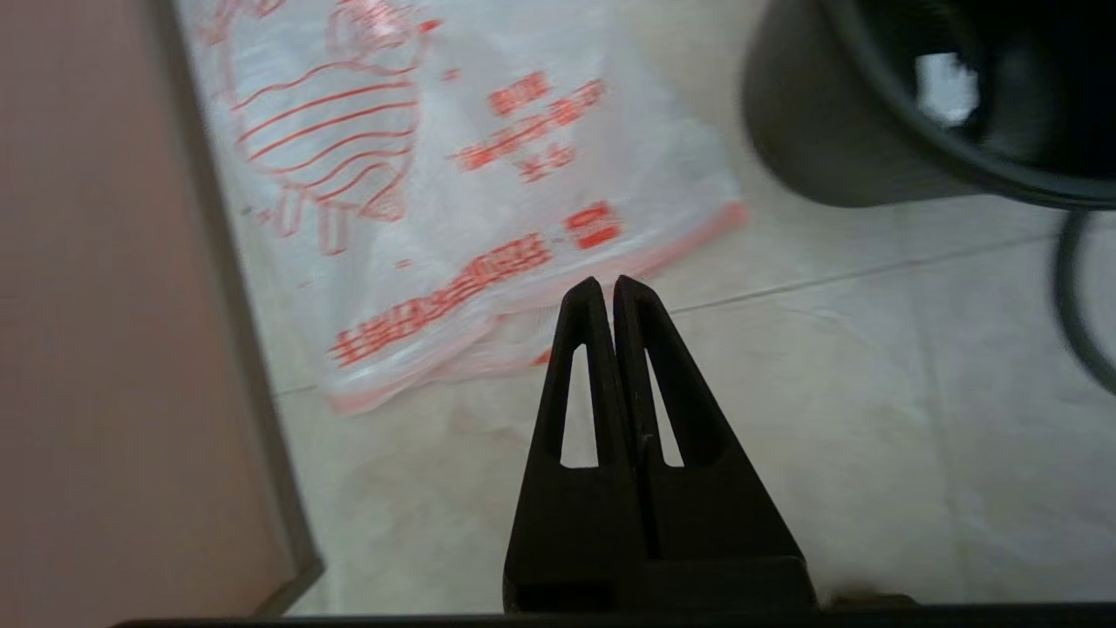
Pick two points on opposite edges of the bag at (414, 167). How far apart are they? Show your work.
Actual span ≈ 33.7 cm
Edges: (254, 211), (673, 98)
Span in pixels = √((673 - 254)² + (211 - 98)²) = 434 px
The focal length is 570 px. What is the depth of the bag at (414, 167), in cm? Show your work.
Depth = focal length × actual span / span in pixels = 570 × 33.7 / 434 = 44.3 cm
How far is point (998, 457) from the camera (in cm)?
49.5
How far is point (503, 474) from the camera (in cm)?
54.5
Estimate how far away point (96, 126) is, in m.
0.43
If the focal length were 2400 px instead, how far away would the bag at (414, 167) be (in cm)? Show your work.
Depth = focal length × actual span / span in pixels = 2400 × 33.7 / 434 = 186.4 cm
